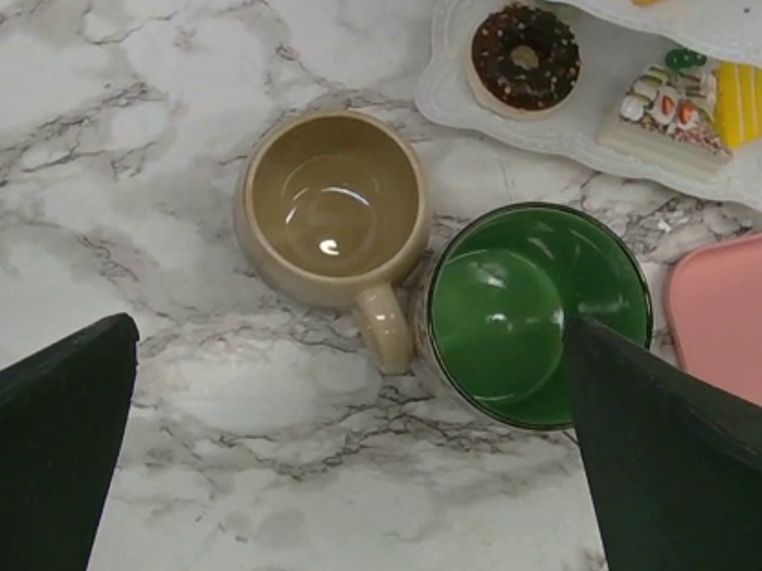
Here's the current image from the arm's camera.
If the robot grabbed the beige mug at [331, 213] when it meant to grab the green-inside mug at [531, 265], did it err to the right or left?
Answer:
left
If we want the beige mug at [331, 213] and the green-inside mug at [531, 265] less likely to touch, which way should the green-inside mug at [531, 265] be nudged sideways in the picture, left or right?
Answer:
right
